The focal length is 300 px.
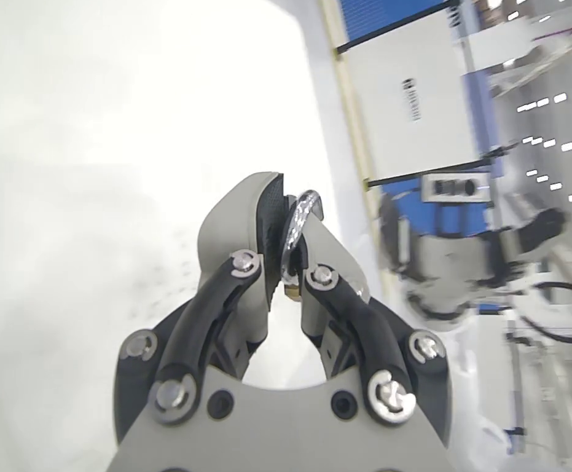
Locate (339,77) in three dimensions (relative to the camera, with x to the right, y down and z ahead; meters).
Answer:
(0.529, -1.561, 2.732)

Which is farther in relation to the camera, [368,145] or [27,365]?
[368,145]

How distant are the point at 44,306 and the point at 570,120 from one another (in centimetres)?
680.3

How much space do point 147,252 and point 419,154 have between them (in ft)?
9.524

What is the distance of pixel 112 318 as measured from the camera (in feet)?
0.767

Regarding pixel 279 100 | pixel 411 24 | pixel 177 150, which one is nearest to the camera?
pixel 177 150

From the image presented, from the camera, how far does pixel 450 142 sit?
252.9cm

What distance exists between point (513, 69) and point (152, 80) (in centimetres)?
640.6

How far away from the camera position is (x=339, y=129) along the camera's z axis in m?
2.633

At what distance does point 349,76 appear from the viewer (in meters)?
2.739

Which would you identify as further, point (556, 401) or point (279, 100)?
point (556, 401)

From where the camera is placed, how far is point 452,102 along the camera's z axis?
7.884 feet

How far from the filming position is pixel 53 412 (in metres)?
0.199

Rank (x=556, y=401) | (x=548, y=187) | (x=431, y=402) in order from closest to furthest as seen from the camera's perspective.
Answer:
1. (x=431, y=402)
2. (x=556, y=401)
3. (x=548, y=187)

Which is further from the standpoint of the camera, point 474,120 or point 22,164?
point 474,120

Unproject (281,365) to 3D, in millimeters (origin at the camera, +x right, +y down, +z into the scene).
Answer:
(-7, 185, 442)

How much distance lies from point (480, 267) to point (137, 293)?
29.2cm

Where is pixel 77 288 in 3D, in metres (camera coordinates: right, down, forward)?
(-0.150, 0.038, 0.213)

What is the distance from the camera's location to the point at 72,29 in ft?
0.681

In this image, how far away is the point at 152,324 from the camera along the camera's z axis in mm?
263

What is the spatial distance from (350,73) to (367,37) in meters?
0.348

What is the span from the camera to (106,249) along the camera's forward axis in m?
0.231

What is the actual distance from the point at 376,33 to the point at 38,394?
3.164 metres
